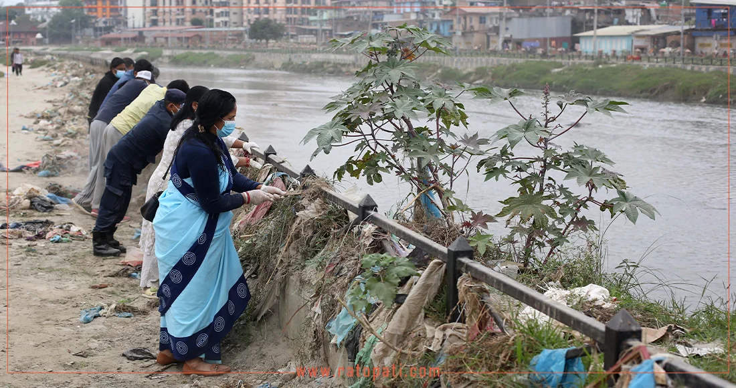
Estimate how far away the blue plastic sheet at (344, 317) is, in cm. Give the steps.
Endpoints: (360, 274), (337, 345)
Actual size ≈ 32.4 cm
Size in pixels = √((360 − 337)² + (345 − 274)²) = 75 px
Focal length ≈ 780 px
Distance = focal length × actual size ÷ size in pixels = 780 × 32.4 ÷ 75 = 337.0 cm
